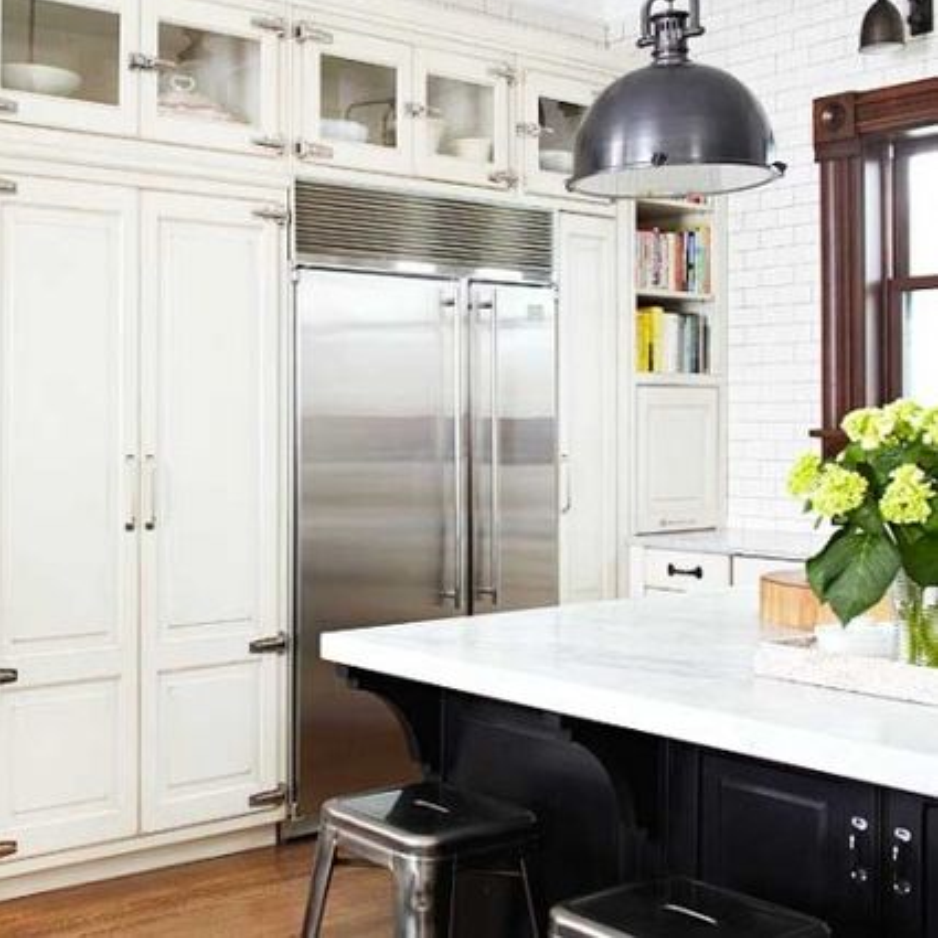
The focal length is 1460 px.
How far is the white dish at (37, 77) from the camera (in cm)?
407.8
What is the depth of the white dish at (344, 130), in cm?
471.5
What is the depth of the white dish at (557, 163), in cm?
533.8
